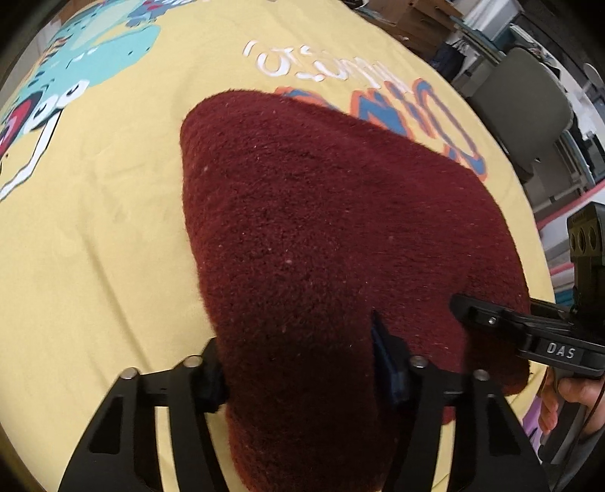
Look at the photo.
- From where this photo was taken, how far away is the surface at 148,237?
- The range from the camera to the surface at 148,237 is 12.8 centimeters.
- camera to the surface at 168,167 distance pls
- The surface at 168,167 is at a depth of 14.5 centimeters.
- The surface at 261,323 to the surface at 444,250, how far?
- The vector from the surface at 261,323 to the surface at 444,250 has a length of 12.7 centimeters.
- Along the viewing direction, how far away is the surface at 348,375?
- The surface at 348,375 has a depth from the camera of 7.8 centimeters.
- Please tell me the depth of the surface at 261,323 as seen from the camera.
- The depth at the surface at 261,323 is 7.6 centimeters.
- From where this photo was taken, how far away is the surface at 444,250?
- Relative to the camera, the surface at 444,250 sits at a depth of 13.5 centimeters.
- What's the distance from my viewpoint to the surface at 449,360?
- The surface at 449,360 is at a depth of 11.7 centimeters.
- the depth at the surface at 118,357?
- The camera is separated from the surface at 118,357 by 10.4 centimeters.
